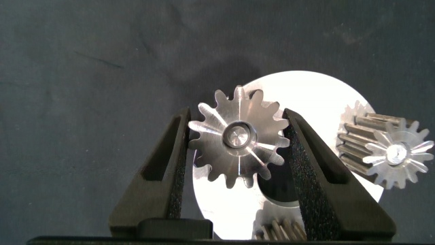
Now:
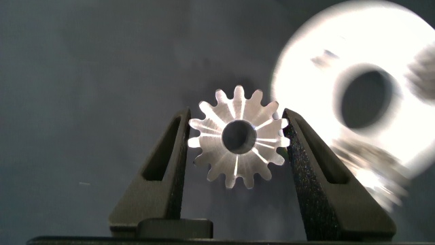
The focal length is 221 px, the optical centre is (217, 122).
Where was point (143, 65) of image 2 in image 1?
[55, 162]
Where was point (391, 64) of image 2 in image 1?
[328, 129]
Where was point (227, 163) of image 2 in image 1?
moved
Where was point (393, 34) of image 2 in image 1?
[325, 99]
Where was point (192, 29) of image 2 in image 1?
[103, 118]
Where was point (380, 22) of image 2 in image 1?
[309, 88]
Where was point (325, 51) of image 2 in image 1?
hidden
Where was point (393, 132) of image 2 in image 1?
hidden
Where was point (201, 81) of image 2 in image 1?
[122, 171]
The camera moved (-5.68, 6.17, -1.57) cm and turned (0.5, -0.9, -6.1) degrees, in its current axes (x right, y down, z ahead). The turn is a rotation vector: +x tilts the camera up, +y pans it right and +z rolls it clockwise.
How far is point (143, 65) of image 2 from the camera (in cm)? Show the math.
Match in image 1: (55, 162)
Lens distortion: small
Corrected for the turn = (55, 162) rotated by (-0.5, 0.9, 6.1) degrees = (57, 146)
Parallax in x = 57 − 143 = -86 px
Pixels from centre = 57 − 217 = -160 px
Depth = (focal length × move right − pixels from centre × move ahead) ÷ parallax = (221 × (-5.68) − (-160) × (-1.57)) ÷ (-86) = (-1255.28 − 251.2) ÷ (-86) = -1506.48 ÷ (-86) = 17.5 cm
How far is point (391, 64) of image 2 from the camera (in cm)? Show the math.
Match in image 1: (328, 129)
Lens distortion: small
Corrected for the turn = (328, 129) rotated by (-0.5, 0.9, 6.1) degrees = (331, 143)
Parallax in y = 143 − 64 = 79 px
Pixels from centre = 143 − 122 = 21 px
Depth = (focal length × move down − pixels from centre × move ahead) ÷ parallax = (221 × 6.17 − 21 × (-1.57)) ÷ 79 = (1363.57 − (-32.97)) ÷ 79 = 1396.54 ÷ 79 = 17.7 cm
